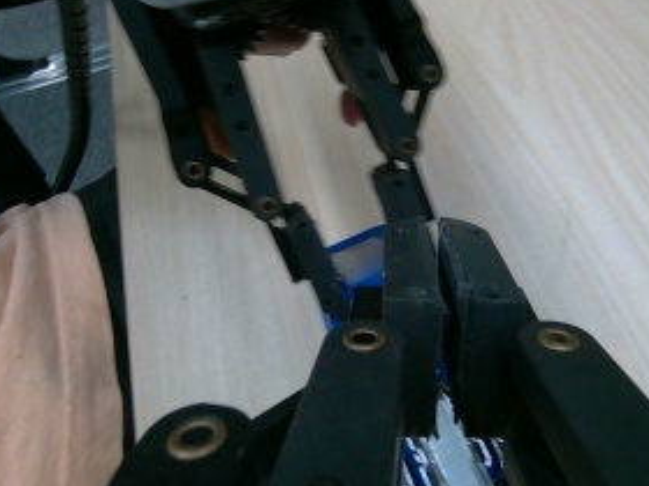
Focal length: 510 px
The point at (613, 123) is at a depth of 259 millimeters.
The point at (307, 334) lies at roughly 241 millimeters from the camera.
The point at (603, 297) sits 219 millimeters from the camera.
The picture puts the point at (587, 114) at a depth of 264 millimeters.
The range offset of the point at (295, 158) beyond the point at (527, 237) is 49 millimeters.
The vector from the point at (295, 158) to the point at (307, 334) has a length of 103 millimeters.
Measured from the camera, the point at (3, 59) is 1156 millimeters away.
